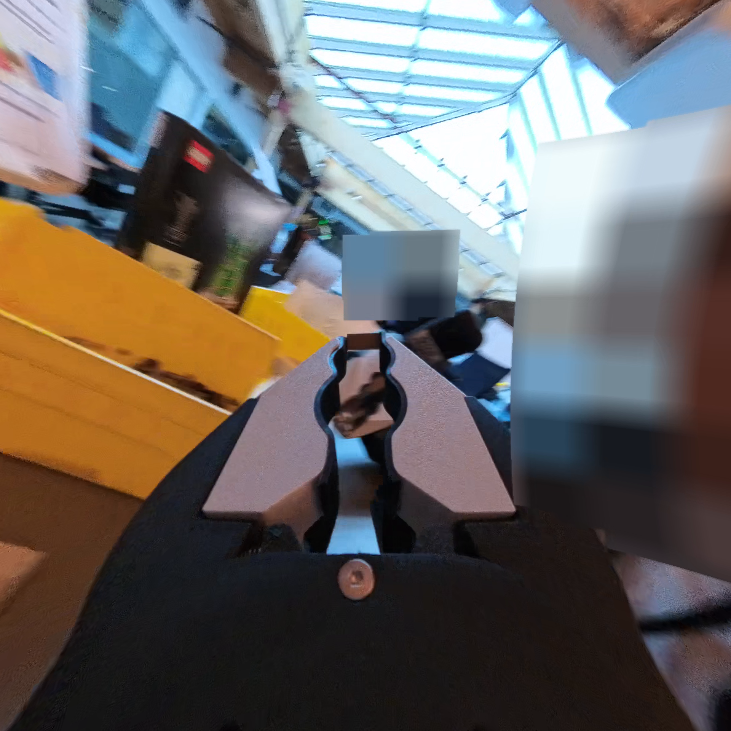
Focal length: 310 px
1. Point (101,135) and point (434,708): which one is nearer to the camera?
Point (434,708)
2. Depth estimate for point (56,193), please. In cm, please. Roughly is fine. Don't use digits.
Thirty-two centimetres
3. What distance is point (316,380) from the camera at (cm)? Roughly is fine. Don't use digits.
Ten centimetres
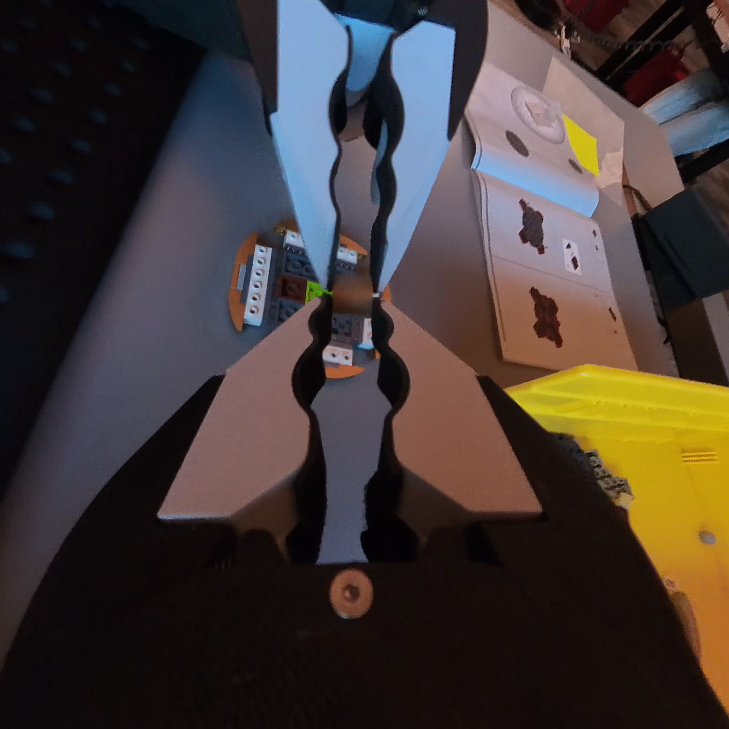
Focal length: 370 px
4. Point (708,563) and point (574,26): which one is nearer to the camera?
Point (708,563)
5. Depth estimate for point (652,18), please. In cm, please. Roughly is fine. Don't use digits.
Two hundred nineteen centimetres
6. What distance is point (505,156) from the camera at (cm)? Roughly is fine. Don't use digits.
Thirty-six centimetres
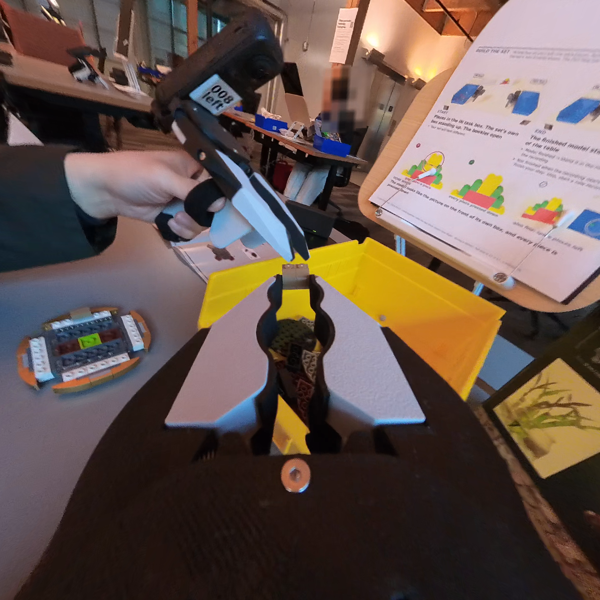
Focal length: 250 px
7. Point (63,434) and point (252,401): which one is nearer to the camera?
Point (252,401)
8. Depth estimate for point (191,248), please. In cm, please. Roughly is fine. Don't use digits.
Forty-four centimetres
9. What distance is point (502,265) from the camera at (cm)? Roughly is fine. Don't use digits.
Thirty centimetres
